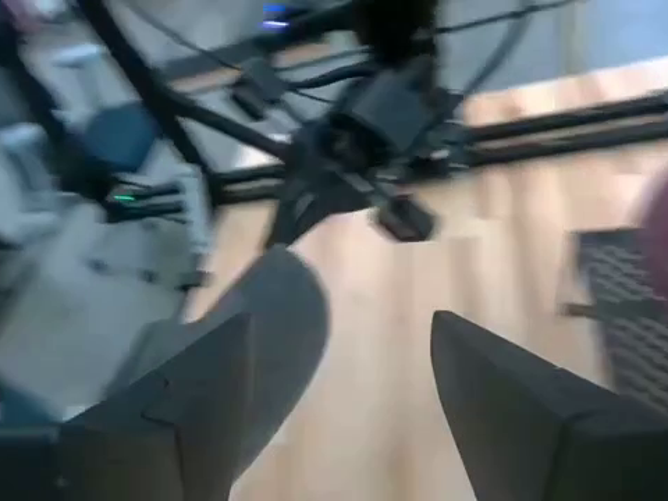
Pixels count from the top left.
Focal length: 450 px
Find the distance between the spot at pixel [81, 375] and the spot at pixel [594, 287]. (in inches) 76.0
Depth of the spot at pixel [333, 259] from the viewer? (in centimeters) 66.4
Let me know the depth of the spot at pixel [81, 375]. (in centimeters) 177.0
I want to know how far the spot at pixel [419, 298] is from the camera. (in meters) 0.582
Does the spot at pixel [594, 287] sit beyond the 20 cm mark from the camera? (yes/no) Yes
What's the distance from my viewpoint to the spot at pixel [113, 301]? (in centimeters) 199.2
